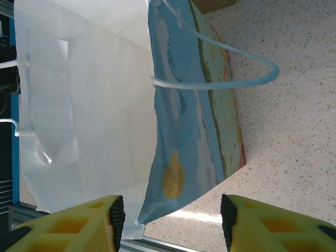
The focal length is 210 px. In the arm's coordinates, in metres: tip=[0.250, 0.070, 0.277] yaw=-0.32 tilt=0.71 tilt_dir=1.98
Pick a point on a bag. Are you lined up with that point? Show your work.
Bag: pixel (194, 131)
Spot straight below the gripper: (255, 156)
Offset right in the image ≈ -0.021 m
Offset up in the image ≈ 0.035 m
Image right, in the arm's axes = (cos(yaw), sin(yaw)) = (cos(-0.32), sin(-0.32)) = (0.949, -0.315)
Image up, in the arm's axes = (-sin(yaw), cos(yaw)) = (0.315, 0.949)
Move = offset right · image right + offset up · image up = -0.021 · (0.949, -0.315) + 0.035 · (0.315, 0.949) = (-0.009, 0.040) m
New position = tip + move = (0.250, 0.070) + (-0.009, 0.040) = (0.241, 0.110) m
Length of the move = √((-0.009)² + 0.040²) = 0.041 m
Lined up (within 0.02 m)? 0.041 ≥ 0.02, so no
